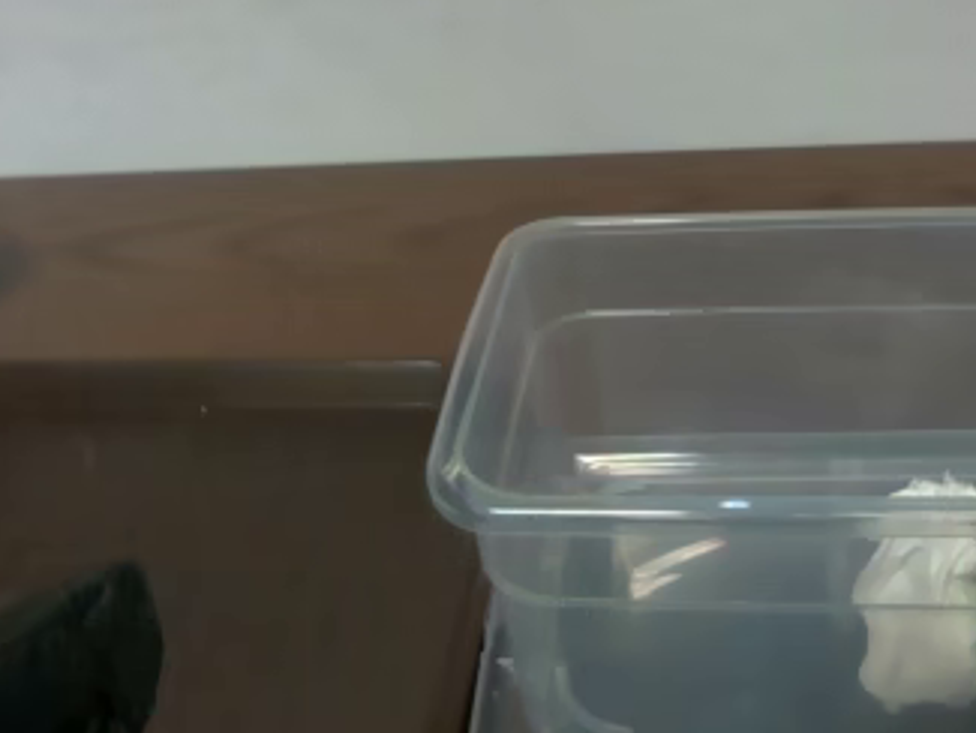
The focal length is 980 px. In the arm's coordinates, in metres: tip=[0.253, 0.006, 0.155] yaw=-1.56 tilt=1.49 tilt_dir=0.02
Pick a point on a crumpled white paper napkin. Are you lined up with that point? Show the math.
Crumpled white paper napkin: at (935, 581)
Going straight down, the gripper lands: below the picture
Gap right in the picture ~ 0.069 m
Gap up in the picture ~ 0.119 m
Picture right, in the arm's axes = (cos(yaw), sin(yaw)) = (cos(-1.56), sin(-1.56)) = (0.011, -1.000)
Picture up, in the arm's axes = (-sin(yaw), cos(yaw)) = (1.000, 0.011)
Move = gap right * picture right + gap up * picture up = 0.069 * (0.011, -1.000) + 0.119 * (1.000, 0.011) = (0.120, -0.068) m
Goal = tip + move = (0.253, 0.006) + (0.120, -0.068) = (0.373, -0.062) m
Length of the move = sqrt(0.120**2 + (-0.068)**2) = 0.138 m
Lined up (within 0.02 m)? 0.138 >= 0.02, so no
